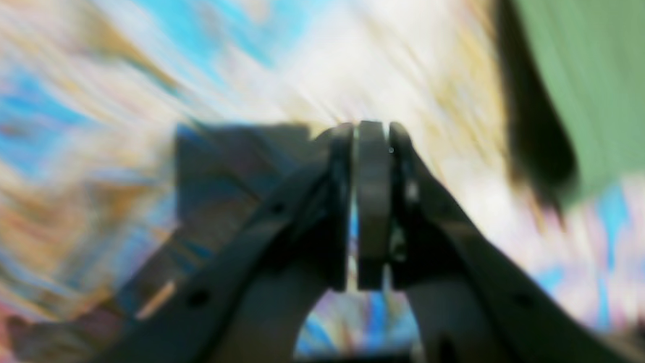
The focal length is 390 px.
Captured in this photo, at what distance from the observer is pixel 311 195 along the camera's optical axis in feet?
0.291

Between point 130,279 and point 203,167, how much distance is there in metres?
0.046

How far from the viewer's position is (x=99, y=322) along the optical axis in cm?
14.3

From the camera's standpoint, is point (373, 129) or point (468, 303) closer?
point (468, 303)

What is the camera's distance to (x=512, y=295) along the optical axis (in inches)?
2.40

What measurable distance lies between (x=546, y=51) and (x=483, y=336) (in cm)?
9.6

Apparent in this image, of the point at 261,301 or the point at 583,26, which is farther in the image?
the point at 583,26

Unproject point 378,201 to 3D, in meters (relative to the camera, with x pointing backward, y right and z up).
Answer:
(-0.091, 0.013, -0.005)

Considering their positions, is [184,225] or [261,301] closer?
[261,301]

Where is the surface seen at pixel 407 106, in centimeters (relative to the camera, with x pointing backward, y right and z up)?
(-12.0, 2.7, 2.4)

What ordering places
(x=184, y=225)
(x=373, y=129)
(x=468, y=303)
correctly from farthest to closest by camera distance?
(x=184, y=225) → (x=373, y=129) → (x=468, y=303)

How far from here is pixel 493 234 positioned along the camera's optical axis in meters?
0.129

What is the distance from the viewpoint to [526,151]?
0.122 m

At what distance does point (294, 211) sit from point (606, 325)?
13.4cm

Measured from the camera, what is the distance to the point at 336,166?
96mm

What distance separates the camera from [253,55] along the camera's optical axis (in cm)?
11.9

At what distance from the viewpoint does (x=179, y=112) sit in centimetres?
12.3

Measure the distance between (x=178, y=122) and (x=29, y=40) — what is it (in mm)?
46

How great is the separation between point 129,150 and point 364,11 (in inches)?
3.24

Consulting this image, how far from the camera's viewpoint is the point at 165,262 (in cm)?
13.6

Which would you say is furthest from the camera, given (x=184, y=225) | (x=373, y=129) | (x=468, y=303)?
(x=184, y=225)

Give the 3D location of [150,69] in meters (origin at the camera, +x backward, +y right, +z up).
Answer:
(-0.121, -0.050, 0.033)

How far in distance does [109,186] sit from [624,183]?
169 millimetres
